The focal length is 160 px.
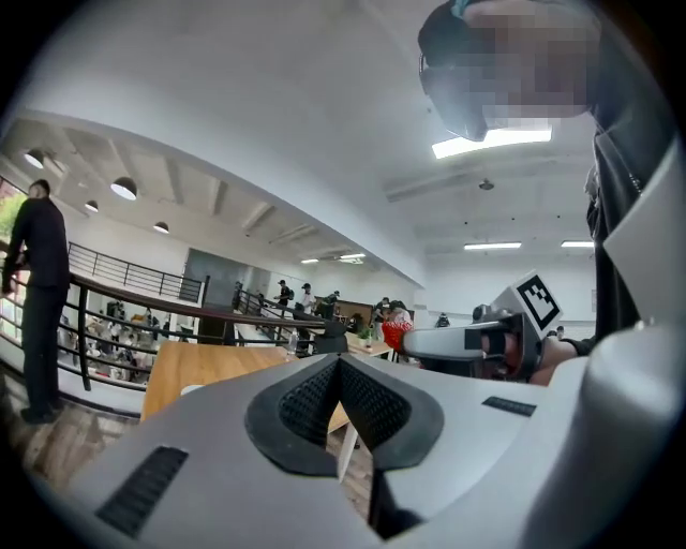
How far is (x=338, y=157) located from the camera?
1.79 m

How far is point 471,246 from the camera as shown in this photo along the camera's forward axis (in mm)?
2507

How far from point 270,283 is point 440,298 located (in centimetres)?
569.4

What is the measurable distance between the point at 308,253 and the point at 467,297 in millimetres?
5168

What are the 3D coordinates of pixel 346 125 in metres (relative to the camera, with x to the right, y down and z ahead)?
(0.087, -1.859, 1.586)

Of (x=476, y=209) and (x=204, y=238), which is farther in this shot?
(x=204, y=238)

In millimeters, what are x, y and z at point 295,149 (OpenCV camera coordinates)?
(-450, -1280, 1370)

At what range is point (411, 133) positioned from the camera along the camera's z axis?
4.921 ft

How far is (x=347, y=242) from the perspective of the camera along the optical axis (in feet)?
6.60

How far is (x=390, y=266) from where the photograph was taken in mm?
2645

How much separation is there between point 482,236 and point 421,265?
1563 mm

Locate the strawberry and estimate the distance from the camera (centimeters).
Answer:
(399, 332), 16.1 centimeters

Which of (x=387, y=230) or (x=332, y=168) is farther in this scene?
(x=387, y=230)

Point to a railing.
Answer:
(119, 305)

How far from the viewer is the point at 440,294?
12.154 ft

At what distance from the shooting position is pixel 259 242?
5.75 m

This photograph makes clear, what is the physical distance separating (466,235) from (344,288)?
4.03 m

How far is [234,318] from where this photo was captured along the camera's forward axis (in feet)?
3.61

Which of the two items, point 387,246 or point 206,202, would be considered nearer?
point 387,246
